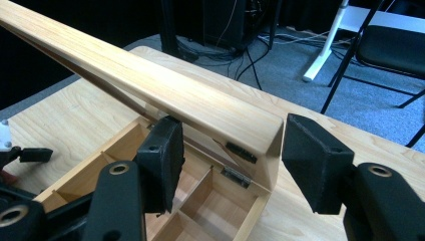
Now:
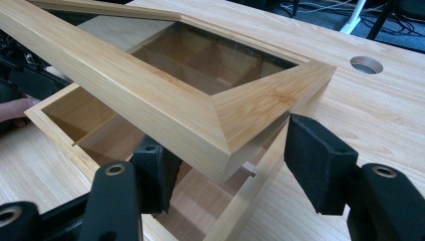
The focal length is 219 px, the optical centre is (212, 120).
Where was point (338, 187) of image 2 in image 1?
on the gripper
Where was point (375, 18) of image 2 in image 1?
[345, 50]
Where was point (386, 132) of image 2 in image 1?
[328, 226]
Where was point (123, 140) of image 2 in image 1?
out of view
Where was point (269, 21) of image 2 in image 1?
[233, 91]
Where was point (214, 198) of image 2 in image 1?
out of view
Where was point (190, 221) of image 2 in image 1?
out of view
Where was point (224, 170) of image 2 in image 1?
moved
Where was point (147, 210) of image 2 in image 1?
on the gripper
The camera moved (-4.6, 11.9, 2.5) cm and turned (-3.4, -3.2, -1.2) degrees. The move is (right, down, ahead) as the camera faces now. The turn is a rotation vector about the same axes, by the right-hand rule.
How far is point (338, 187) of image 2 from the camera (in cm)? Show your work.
Same point in image 1: it moves with the camera, so can't triangulate
Estimated depth ≈ 7.1 cm
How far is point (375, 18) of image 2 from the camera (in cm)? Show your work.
Same point in image 1: (345, 50)
Lens distortion: small
Without the rotation = (345, 50) rotated by (3.4, 3.2, 1.2) degrees = (367, 36)
Shift in y = 36 - 18 = 18 px
Pixels from centre = 36 - 120 = -84 px
Depth = (focal length · move down - pixels from centre · move ahead) / shift = (219 · 11.9 - (-84) · 2.5) / 18 = (2606.1 - (-210)) / 18 = 2816.1 / 18 = 156.4 cm
